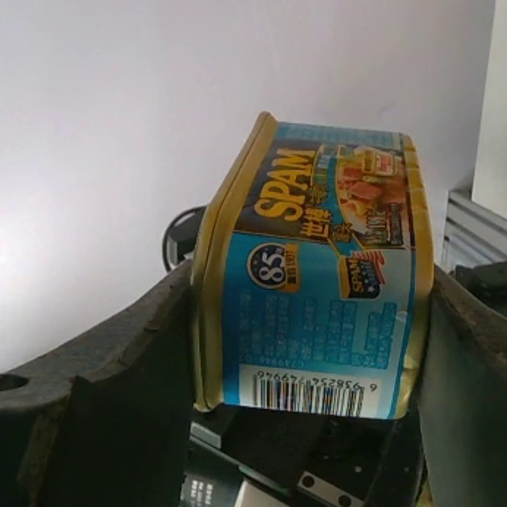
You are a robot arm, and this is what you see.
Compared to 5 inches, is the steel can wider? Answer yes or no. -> No.
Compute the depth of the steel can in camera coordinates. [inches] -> 4.8
